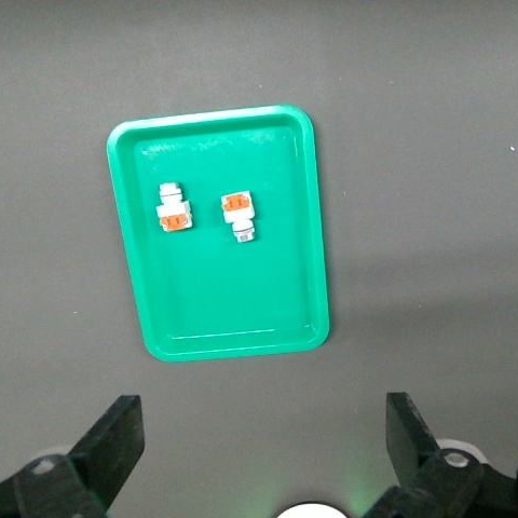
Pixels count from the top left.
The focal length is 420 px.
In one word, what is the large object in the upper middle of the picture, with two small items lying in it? Tray
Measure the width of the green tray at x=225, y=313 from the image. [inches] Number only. 10.5
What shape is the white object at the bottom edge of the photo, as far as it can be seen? Rounded, like part of a circle
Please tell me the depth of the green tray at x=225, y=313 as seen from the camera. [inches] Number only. 24.0
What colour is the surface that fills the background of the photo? The background surface is grey.
